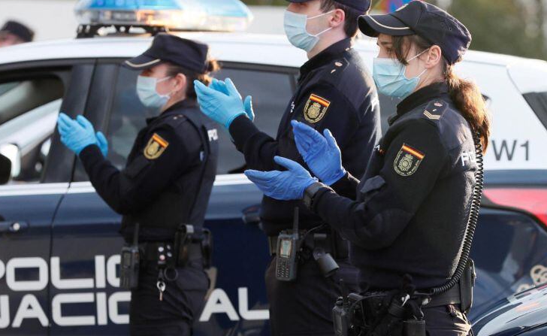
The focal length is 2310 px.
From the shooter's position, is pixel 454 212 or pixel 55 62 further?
pixel 55 62

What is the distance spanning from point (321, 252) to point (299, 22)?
832 mm

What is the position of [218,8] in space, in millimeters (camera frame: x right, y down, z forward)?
(-242, -699, 10159)

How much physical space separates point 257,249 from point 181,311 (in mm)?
670

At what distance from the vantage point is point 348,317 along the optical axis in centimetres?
644

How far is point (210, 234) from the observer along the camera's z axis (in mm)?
8721

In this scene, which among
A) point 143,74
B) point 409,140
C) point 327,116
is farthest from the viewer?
point 143,74

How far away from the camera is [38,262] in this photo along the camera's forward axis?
906 cm

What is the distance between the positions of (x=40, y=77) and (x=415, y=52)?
11.7ft

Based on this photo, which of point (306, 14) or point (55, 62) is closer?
point (306, 14)

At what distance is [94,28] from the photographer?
994 centimetres

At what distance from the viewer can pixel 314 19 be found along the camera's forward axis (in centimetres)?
773

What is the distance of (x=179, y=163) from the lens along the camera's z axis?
27.3ft

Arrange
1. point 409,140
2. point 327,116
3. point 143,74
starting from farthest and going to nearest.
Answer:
point 143,74
point 327,116
point 409,140

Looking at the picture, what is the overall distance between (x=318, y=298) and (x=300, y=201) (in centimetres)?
32

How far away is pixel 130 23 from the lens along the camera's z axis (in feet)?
31.9

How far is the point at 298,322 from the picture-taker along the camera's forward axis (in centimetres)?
747

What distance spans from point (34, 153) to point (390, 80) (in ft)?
13.4

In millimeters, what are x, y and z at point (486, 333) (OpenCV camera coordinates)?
(636, 494, 6898)

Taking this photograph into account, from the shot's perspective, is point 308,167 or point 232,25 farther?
point 232,25

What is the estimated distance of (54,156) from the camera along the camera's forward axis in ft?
30.9

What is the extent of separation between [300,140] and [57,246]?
8.26 ft

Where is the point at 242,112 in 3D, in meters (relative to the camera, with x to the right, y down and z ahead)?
(-0.10, -0.18, 7.57)
